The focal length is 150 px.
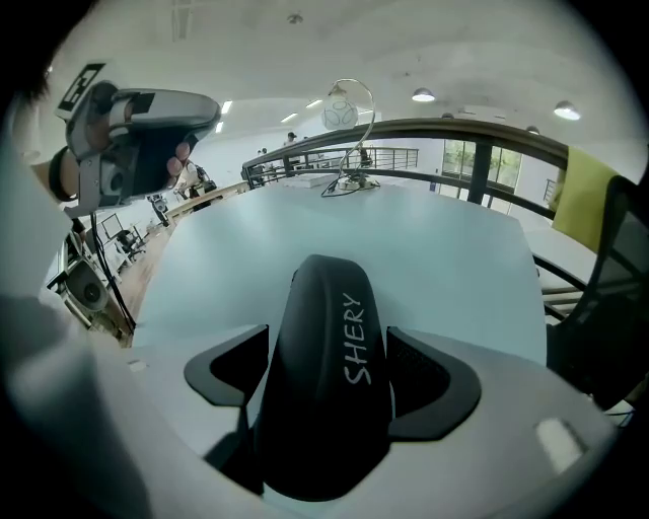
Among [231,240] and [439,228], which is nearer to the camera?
[439,228]

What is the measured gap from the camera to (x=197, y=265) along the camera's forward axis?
239 millimetres

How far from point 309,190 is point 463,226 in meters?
0.533

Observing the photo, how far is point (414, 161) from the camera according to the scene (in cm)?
443.2

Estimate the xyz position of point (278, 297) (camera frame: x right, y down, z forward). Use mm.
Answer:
(-53, 49, 164)

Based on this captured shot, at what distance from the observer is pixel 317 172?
1.024m

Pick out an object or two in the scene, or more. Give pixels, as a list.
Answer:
- glasses case [326, 375]

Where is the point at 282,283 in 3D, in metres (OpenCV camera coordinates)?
(-0.053, 0.036, 0.181)

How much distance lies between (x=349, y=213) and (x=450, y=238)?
0.696ft

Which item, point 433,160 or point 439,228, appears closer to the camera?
point 439,228

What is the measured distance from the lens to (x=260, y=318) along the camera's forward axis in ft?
0.466

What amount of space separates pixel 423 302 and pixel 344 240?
14.8 centimetres

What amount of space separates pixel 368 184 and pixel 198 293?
1.818 ft

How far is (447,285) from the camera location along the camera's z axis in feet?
0.473

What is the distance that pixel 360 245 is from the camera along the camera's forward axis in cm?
22.8

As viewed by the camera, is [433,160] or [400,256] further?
[433,160]

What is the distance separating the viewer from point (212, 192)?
1743 millimetres

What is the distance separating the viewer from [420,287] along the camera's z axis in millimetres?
149
